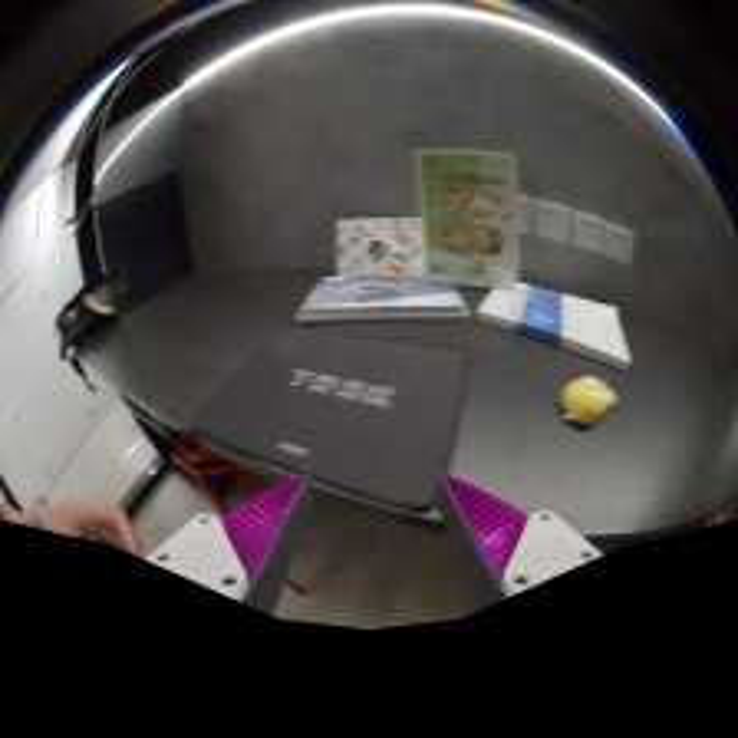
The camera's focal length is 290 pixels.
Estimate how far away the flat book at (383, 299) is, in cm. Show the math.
Actual size ≈ 27.4 cm
Edges: (308, 299), (459, 299)
Size in the image = 459 - 308 = 151 px
Depth = focal length × actual size / size in the image = 290 × 27.4 / 151 = 52.6 cm
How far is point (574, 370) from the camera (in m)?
0.34
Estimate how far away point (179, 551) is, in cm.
6.6
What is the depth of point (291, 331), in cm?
46.1
